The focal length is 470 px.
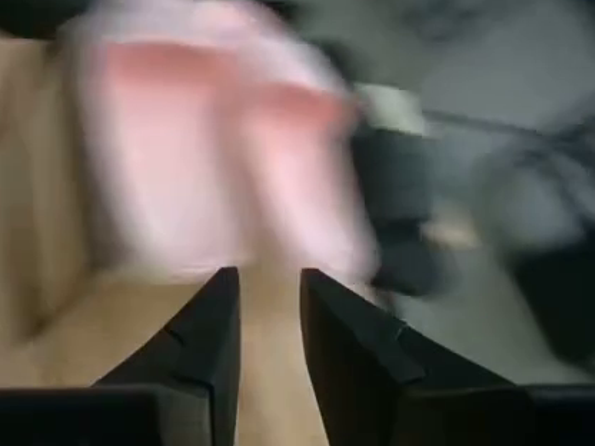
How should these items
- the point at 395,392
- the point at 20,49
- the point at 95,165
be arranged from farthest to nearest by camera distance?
the point at 20,49 > the point at 95,165 > the point at 395,392

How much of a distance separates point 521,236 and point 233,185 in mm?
3017

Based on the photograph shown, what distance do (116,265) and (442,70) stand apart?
11.778 feet

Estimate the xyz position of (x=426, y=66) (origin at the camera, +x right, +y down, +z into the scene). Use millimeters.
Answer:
(892, -1099, 3355)

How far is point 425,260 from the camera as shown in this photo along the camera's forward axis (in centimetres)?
41.1

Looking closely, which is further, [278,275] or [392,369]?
[278,275]

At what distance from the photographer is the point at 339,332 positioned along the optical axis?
0.077 metres

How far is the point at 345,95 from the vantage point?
16.67 inches

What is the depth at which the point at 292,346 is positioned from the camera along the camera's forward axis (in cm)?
50.0

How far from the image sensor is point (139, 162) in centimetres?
26.6

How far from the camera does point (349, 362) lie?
7.4cm

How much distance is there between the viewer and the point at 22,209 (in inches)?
14.96

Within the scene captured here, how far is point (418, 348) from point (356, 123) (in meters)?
0.346

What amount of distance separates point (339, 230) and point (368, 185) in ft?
0.161

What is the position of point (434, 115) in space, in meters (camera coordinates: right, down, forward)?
(0.850, -0.686, 3.052)

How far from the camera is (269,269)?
1.079 ft
